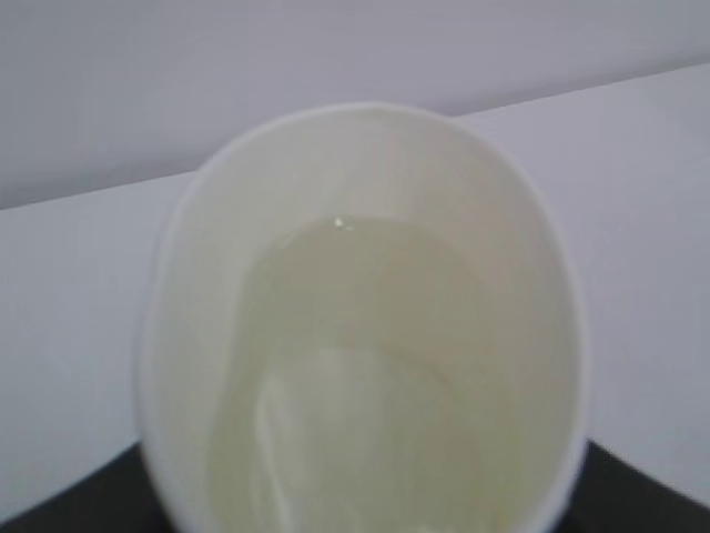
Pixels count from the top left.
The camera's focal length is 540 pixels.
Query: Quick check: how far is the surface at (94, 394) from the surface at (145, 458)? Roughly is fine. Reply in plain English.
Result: They're about 240 mm apart.
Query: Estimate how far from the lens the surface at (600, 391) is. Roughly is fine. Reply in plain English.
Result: The surface at (600, 391) sits about 305 mm away.
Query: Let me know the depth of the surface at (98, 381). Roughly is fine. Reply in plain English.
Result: 295 mm, roughly.
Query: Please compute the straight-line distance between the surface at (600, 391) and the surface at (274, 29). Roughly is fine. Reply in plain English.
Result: About 303 mm apart.
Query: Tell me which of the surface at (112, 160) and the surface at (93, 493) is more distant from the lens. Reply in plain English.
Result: the surface at (112, 160)
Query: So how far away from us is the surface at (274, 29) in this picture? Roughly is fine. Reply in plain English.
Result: About 370 mm from the camera.
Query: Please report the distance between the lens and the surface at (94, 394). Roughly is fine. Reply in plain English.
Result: That's 289 mm.
